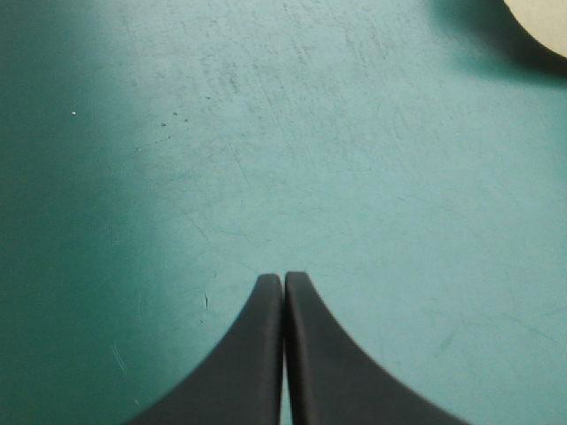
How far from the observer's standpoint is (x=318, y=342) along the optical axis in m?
0.083

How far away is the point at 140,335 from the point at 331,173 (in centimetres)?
15.8

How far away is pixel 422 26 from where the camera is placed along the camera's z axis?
0.400 meters

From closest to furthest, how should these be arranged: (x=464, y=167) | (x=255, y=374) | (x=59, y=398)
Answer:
(x=255, y=374) → (x=59, y=398) → (x=464, y=167)

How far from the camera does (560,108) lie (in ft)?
1.205

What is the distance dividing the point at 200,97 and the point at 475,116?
8.52 inches

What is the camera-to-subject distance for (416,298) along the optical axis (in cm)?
26.7

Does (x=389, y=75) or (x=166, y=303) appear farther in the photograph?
(x=389, y=75)

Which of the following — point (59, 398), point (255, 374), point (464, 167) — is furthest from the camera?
point (464, 167)

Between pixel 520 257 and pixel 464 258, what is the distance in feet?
0.126

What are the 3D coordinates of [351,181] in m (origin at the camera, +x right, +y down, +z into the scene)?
(0.047, -0.022, 0.304)

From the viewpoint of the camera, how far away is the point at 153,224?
0.271 m

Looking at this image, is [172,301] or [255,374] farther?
[172,301]

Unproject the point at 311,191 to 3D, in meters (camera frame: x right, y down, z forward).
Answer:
(0.019, -0.015, 0.297)

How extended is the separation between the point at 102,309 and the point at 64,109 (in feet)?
0.492

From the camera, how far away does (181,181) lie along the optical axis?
28.9 centimetres

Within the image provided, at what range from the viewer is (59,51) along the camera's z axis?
0.332m

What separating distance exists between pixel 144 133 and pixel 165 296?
0.119 m

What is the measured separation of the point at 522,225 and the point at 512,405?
0.118m

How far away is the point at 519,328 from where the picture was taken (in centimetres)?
26.7

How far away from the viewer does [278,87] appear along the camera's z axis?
340 mm

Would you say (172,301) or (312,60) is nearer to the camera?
(172,301)

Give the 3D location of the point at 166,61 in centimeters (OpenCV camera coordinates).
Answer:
(-9.1, -11.8, 33.7)
